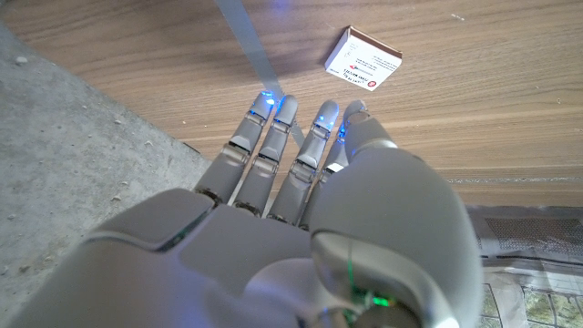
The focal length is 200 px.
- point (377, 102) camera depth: 23.5 cm
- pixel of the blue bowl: no blue bowl in view
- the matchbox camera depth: 17.3 cm
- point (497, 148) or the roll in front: not in this picture
